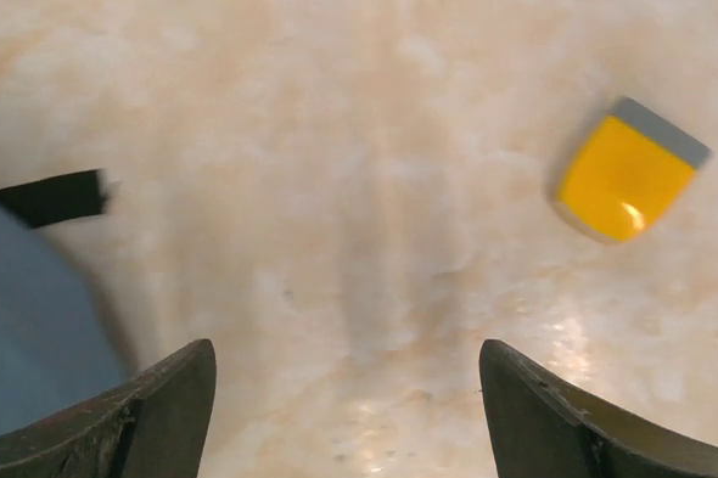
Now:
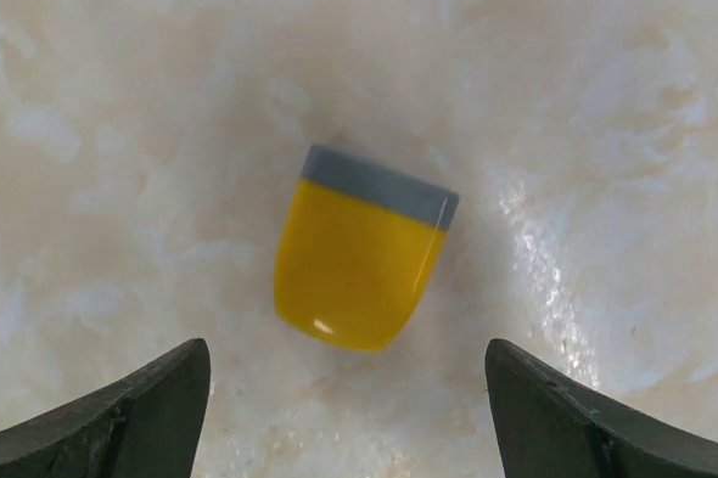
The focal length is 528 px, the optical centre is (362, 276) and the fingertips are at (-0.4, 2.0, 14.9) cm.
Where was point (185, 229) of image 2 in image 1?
[495, 138]
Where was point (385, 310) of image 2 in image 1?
[639, 213]
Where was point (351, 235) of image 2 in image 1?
[632, 157]
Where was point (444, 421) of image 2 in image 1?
[639, 321]
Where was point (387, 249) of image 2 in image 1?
[655, 174]
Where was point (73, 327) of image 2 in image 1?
[391, 185]
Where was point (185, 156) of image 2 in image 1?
[514, 92]
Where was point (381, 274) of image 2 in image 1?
[645, 188]
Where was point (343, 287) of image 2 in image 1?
[617, 191]
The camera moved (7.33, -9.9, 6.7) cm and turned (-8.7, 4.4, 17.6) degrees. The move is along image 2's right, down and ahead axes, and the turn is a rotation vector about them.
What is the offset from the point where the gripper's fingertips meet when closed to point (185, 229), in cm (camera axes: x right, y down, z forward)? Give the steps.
In image 1: (495, 138)
Lens distortion: small
With the camera's turn undone = (495, 138) rotated by (8.7, -4.4, -17.6) degrees = (397, 22)
Shift in x = 397 - 185 = 212 px
Pixels from centre = 397 - 362 = 35 px
Depth = (focal length * move right - pixels from centre * move ahead) / shift = (528 * 7.33 - 35 * 6.7) / 212 = (3870.24 - 234.5) / 212 = 3635.74 / 212 = 17.1 cm
Right of the camera = (x - centre x) * depth / focal length = (185 - 362) * 17.1 / 528 = -5.7 cm
Down from the camera = (y - centre y) * depth / focal length = (229 - 276) * 17.1 / 528 = -1.5 cm
Offset = (right, down, depth) - fingertips = (-5.7, -1.5, 17.1) - (-0.4, 2.0, 14.9) = (-5.3, -3.5, 2.2) cm
Would the fingertips close on that exact spot? no
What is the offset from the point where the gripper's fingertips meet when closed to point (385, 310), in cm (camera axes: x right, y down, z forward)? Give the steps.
In image 1: (639, 213)
Lens distortion: small
With the camera's turn undone = (639, 213) rotated by (8.7, -4.4, -17.6) degrees = (556, 58)
Shift in y = 58 - 310 = -252 px
Pixels from centre = 58 - 276 = -218 px
Depth = (focal length * move down - pixels from centre * move ahead) / shift = (528 * (-9.9) - (-218) * 6.7) / (-252) = (-5227.2 - (-1460.6)) / (-252) = -3766.6 / (-252) = 14.9 cm
Right of the camera = (x - centre x) * depth / focal length = (385 - 362) * 14.9 / 528 = 0.6 cm
Down from the camera = (y - centre y) * depth / focal length = (310 - 276) * 14.9 / 528 = 1.0 cm
Offset = (right, down, depth) - fingertips = (0.6, 1.0, 14.9) - (-0.4, 2.0, 14.9) = (1.0, -1.0, 0.0) cm
Would the fingertips close on that exact spot? maybe
